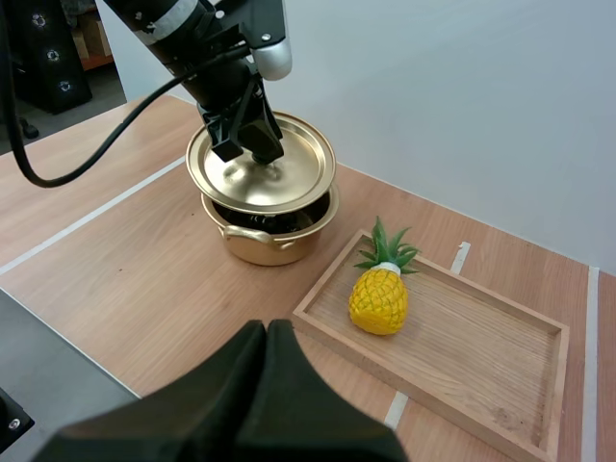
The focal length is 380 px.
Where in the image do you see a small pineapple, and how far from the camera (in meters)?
(379, 300), 0.362 meters

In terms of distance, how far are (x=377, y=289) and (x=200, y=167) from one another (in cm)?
23.1

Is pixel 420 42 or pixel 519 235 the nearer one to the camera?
pixel 420 42

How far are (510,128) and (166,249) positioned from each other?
0.457 metres

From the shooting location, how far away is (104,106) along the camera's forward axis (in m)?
2.069

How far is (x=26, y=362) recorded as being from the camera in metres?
1.070

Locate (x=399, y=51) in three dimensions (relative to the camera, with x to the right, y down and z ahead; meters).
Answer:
(0.115, -0.236, 0.481)

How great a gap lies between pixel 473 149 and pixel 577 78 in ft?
0.448

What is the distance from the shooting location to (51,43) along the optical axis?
177.2 centimetres

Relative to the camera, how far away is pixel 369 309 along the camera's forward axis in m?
0.363

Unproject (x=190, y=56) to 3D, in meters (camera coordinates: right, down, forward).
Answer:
(-0.096, -0.142, 0.297)

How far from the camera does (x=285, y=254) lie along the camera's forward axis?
0.440 meters

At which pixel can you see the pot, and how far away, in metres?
[269,246], 0.410 metres

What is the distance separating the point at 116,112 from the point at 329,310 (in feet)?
1.885

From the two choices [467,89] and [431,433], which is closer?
[431,433]

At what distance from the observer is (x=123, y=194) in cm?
53.8

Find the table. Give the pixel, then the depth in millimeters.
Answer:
(145,279), 434 millimeters

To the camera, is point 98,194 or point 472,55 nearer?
point 472,55

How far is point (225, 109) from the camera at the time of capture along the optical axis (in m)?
0.342

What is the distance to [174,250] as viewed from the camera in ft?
1.542
